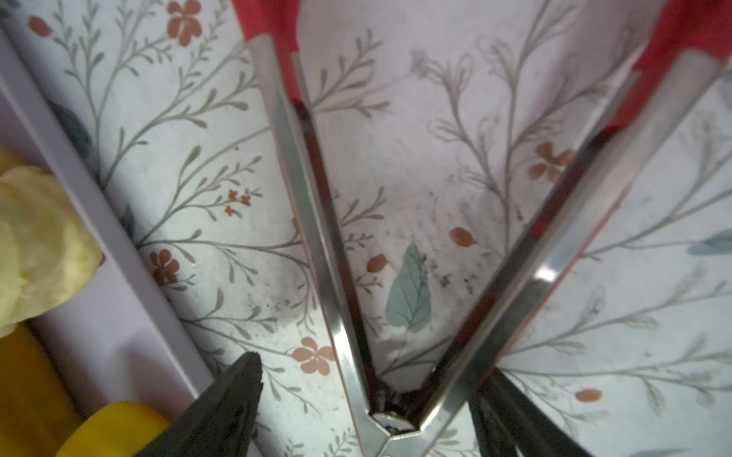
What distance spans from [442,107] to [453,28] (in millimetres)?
20

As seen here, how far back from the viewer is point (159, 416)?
0.117 m

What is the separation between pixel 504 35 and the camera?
0.072m

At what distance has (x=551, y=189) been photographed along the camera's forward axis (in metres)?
0.079

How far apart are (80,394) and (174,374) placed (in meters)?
0.065

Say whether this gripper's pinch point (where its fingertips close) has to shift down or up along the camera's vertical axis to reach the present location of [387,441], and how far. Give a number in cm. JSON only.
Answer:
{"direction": "down", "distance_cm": 3.1}

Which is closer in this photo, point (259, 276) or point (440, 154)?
point (440, 154)

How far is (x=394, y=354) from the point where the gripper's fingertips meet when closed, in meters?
0.015

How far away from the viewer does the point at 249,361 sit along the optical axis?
89 millimetres

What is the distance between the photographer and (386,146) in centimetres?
8.5

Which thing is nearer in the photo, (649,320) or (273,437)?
(649,320)

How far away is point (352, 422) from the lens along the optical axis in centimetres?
11.3

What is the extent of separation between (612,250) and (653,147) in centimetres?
3.1

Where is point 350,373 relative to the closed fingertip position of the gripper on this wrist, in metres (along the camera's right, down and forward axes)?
(-0.004, 0.005, 0.005)

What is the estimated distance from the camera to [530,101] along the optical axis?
7.5cm

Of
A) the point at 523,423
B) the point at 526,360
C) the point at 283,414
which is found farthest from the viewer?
the point at 283,414

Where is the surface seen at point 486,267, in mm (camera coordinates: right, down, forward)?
(42, 15, 88)

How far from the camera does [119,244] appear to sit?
10.1 cm

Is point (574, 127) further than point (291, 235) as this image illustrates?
No

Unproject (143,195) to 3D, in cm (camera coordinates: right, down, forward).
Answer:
(-9.1, -1.0, 10.6)

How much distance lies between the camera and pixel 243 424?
84mm

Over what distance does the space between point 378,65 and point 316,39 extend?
21 millimetres

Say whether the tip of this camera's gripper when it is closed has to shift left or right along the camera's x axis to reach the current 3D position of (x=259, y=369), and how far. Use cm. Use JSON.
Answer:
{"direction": "left", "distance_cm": 3.9}

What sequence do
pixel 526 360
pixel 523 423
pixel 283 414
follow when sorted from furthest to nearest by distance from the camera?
pixel 283 414 > pixel 526 360 > pixel 523 423

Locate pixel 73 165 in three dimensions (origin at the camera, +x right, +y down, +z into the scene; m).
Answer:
(-0.111, -0.021, 0.098)

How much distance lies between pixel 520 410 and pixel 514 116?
0.076 metres

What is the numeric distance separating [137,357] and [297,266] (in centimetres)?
9.7
